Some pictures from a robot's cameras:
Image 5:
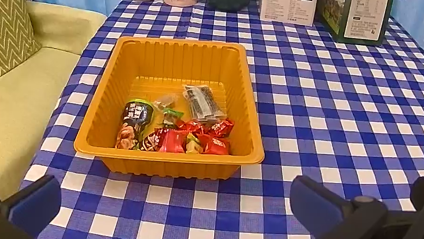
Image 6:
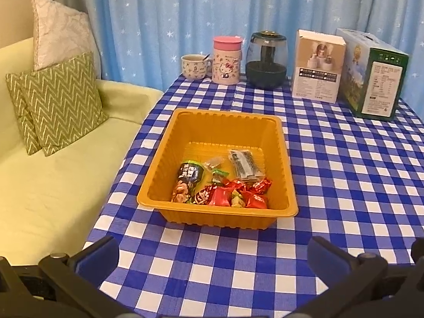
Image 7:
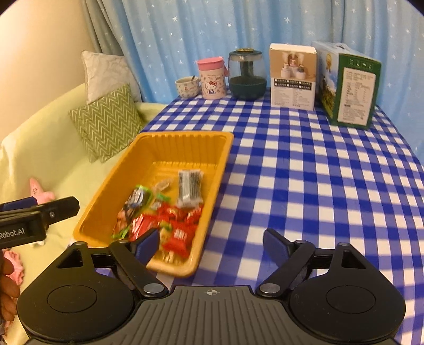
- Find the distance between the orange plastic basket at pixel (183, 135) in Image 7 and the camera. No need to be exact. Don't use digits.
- Thirty-nine centimetres.
